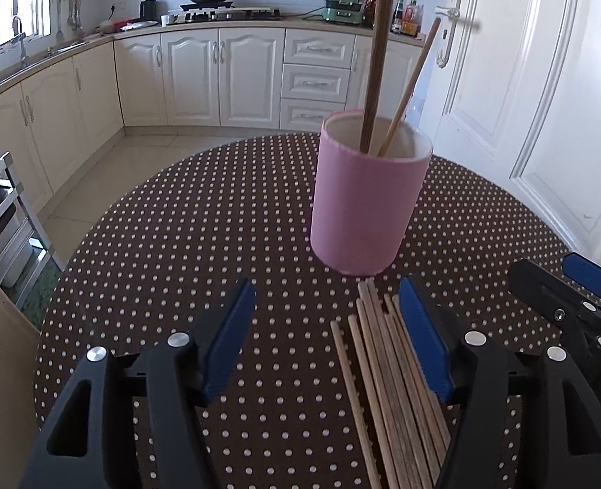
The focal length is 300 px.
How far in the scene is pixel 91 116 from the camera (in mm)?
1367

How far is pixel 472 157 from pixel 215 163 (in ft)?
1.821

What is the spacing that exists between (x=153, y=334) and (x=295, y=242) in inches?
5.59

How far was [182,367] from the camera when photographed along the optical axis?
2.79 inches

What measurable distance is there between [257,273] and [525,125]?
521 mm

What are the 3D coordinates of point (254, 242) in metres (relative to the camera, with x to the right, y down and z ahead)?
(-0.040, -0.002, 0.259)

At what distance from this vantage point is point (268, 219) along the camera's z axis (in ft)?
0.919

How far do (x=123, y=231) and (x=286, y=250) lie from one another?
0.161m

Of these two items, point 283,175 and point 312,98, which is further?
point 312,98

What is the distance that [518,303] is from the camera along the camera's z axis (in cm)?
21.9

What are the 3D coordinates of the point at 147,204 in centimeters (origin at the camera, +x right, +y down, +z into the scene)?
(-16.2, -3.7, 28.2)

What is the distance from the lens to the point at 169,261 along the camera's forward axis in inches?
9.25

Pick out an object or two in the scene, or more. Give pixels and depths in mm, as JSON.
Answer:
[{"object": "pink cup", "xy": [365, 203], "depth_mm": 181}, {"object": "bench", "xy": [229, 208], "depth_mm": 288}]

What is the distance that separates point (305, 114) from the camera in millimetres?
1702

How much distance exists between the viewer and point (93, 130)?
1432 mm

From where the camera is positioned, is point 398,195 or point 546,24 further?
point 546,24

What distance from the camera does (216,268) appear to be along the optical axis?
0.236 meters

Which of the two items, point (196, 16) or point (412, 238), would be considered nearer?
point (412, 238)
